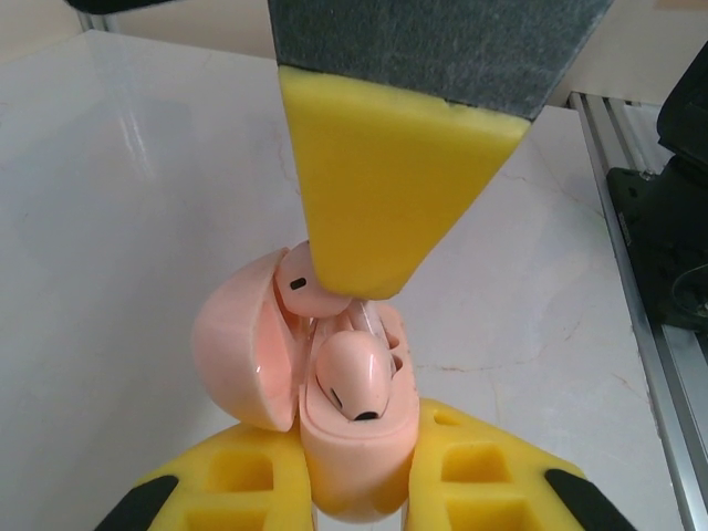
For this image, determine the depth of the charging case at (x=237, y=355). -> 6.7 cm
Find the distance between the spot at pixel (x=677, y=350) and the charging case at (x=237, y=355). -> 32.2 cm
How much distance separates the camera from the spot at pixel (x=539, y=418)? -> 24.3 cm
Taking depth into account, what's the distance between the spot at pixel (x=550, y=165) and the spot at pixel (x=586, y=274)? -> 16.1 cm
Could you work out the distance between the spot at pixel (x=532, y=311) and the spot at pixel (x=516, y=460)? -> 25.2 cm
How far away does the spot at pixel (x=550, y=165) sit from the point where this was shot? -> 44.7 cm
What depth does the camera see the spot at pixel (x=532, y=311) at? -> 30.1 cm
